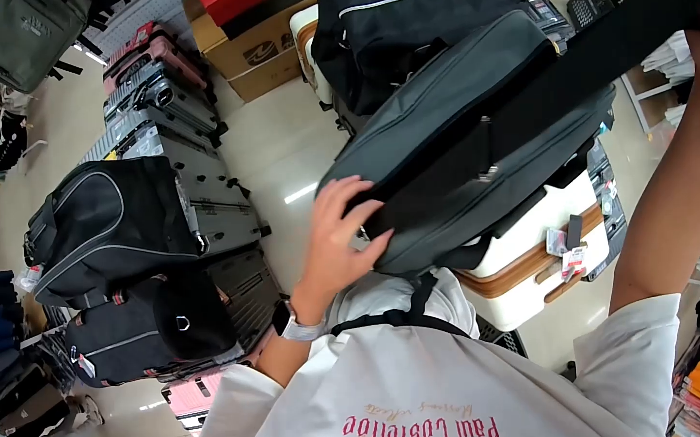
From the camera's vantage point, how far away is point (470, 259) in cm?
39.2

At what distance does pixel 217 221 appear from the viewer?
851mm

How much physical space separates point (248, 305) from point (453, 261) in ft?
2.409

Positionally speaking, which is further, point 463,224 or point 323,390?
point 463,224

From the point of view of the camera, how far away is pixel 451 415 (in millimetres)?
217

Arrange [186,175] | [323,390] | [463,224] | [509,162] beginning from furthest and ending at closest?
[186,175] → [463,224] → [509,162] → [323,390]

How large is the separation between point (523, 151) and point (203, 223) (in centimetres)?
76.6

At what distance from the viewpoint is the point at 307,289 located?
1.157 feet

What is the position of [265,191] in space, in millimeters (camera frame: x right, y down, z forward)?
(-377, -120, 1296)

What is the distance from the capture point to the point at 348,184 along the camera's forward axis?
0.362 m

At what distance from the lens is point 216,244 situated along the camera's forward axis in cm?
79.9

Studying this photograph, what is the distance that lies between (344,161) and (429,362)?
27.3cm

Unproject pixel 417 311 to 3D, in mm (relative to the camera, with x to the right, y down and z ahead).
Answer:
(92, 128, 392)

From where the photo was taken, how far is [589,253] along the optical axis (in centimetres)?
64.5

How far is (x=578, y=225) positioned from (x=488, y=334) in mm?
524

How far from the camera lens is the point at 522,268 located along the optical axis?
0.642 m

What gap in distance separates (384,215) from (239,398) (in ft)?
0.921

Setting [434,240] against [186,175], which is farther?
[186,175]

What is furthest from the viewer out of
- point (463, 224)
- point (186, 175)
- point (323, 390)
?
point (186, 175)

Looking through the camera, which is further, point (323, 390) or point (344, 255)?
point (344, 255)

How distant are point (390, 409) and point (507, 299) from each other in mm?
562

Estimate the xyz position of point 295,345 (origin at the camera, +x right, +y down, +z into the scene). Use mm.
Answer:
(-73, 168, 369)

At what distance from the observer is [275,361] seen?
0.356 m
